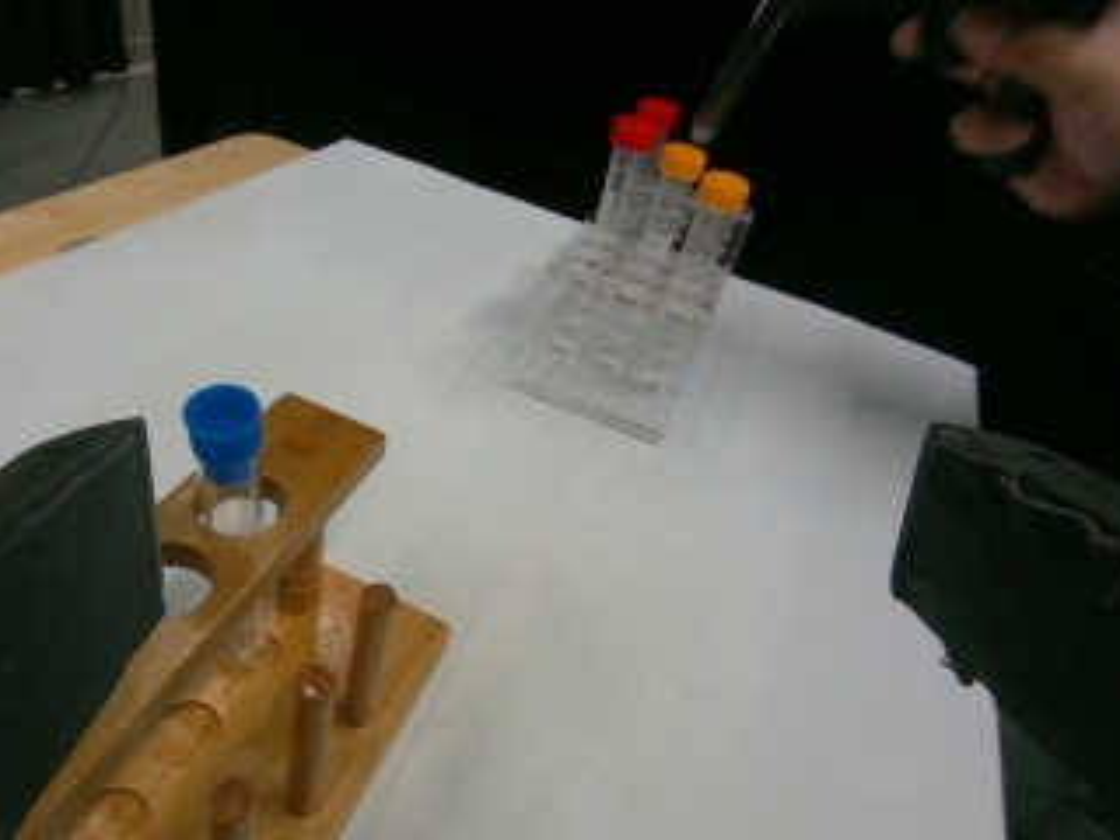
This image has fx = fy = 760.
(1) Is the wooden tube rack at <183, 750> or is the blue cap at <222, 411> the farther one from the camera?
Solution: I think the wooden tube rack.
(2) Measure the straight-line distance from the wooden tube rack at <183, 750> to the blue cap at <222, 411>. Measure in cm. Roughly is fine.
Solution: Roughly 11 cm.
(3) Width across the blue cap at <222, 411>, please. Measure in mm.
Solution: Somewhere near 15 mm.
